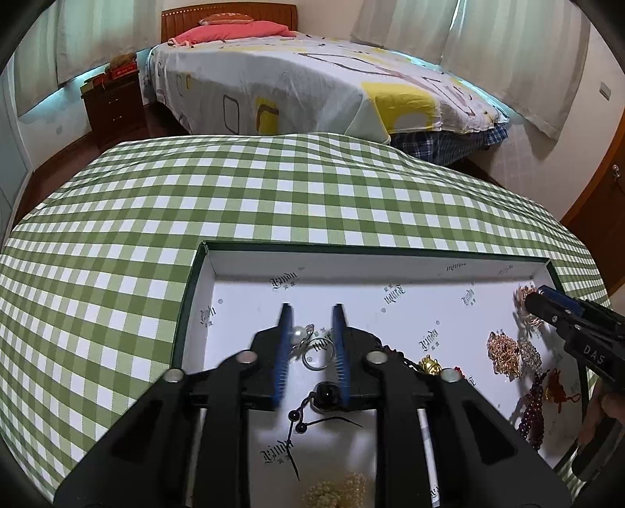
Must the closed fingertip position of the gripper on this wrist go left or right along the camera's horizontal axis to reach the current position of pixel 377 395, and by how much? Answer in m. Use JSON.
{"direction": "right", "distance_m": 0.020}

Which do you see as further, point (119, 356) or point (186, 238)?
point (186, 238)

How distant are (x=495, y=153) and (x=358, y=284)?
167.7 cm

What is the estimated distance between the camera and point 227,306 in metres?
0.141

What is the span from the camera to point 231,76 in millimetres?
465

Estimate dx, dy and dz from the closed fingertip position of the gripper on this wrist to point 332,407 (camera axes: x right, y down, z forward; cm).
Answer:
(1.0, 4.5, -2.6)

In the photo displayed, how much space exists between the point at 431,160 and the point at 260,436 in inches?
22.46

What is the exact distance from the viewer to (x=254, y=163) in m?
0.230

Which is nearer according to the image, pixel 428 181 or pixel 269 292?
pixel 269 292

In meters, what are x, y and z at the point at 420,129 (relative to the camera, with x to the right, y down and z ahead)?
(0.215, -0.244, 0.400)

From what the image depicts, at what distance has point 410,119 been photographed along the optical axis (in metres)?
0.364

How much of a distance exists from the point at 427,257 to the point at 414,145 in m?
0.383

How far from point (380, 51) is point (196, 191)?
164.1cm

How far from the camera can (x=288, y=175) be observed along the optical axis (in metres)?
0.224

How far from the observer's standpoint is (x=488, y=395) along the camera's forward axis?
0.117m

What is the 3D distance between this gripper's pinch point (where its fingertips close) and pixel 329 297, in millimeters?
27

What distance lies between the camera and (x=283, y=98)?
1.275ft

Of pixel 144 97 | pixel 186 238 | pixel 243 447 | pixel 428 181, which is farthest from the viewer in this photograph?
pixel 144 97

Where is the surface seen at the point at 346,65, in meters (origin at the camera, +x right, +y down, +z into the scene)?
(0.071, -0.394, 0.393)

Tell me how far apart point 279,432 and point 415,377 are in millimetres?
83

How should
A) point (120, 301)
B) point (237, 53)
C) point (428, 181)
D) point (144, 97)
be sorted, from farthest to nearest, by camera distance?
point (144, 97) > point (237, 53) > point (428, 181) > point (120, 301)

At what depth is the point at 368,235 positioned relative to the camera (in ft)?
0.640

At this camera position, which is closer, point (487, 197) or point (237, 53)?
point (487, 197)

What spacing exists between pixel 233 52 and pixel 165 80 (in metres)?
0.881

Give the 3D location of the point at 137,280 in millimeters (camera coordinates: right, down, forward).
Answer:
(-129, 21, 142)

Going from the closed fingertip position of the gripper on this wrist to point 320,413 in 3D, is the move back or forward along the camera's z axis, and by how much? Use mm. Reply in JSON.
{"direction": "back", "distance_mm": 20}

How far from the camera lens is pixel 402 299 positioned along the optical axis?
6.26 inches
